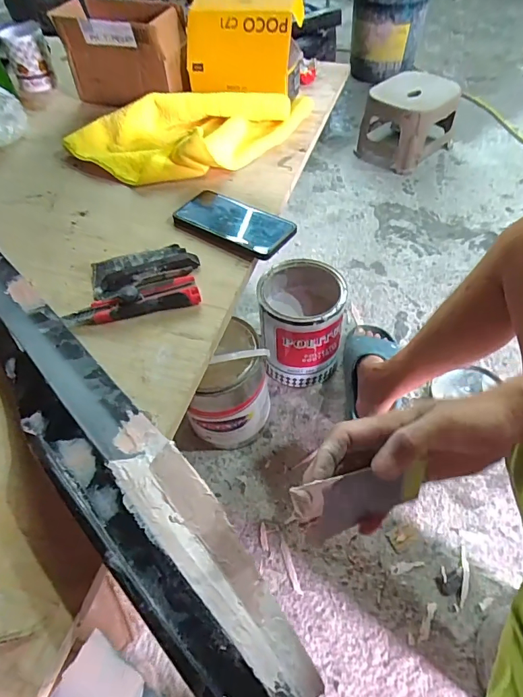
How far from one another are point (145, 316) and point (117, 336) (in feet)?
0.13

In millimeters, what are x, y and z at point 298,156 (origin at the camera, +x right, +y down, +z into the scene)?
(60, -317, 717)

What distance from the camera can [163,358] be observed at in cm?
46.9

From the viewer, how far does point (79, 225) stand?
2.040 feet

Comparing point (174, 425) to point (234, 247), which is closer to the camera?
point (174, 425)

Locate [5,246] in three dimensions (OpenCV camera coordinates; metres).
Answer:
(-0.340, -0.136, 0.579)

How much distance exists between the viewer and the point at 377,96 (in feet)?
4.31

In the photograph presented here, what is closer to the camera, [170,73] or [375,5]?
[170,73]

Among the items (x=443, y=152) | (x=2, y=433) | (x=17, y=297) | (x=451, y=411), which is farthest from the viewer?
(x=443, y=152)

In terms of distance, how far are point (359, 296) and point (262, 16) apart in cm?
58.9

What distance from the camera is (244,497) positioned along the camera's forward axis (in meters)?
0.78

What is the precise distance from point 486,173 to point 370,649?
52.27 inches

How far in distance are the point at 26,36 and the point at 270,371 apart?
0.82 m

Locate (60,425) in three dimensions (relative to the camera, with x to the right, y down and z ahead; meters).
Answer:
(-0.182, 0.070, 0.395)

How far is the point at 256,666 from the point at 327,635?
453 millimetres

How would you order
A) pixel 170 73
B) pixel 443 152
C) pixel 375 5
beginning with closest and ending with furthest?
1. pixel 170 73
2. pixel 443 152
3. pixel 375 5

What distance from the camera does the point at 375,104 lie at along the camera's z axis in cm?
137.5

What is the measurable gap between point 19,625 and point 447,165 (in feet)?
5.02

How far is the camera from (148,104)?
0.74 metres

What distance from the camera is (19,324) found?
0.48 meters

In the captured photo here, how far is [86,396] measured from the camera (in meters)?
0.42

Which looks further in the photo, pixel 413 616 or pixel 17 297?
pixel 413 616

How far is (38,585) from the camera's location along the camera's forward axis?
33.6cm
